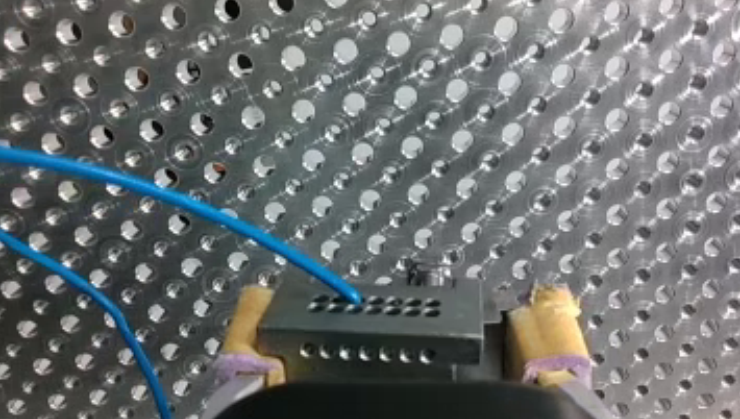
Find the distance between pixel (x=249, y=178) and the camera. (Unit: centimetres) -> 26.1
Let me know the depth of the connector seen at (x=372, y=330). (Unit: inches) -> 4.3
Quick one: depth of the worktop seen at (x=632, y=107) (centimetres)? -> 24.9
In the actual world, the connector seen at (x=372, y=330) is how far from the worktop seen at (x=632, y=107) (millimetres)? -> 186
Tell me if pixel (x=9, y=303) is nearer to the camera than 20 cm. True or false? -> False.
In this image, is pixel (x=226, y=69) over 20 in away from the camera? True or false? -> False.
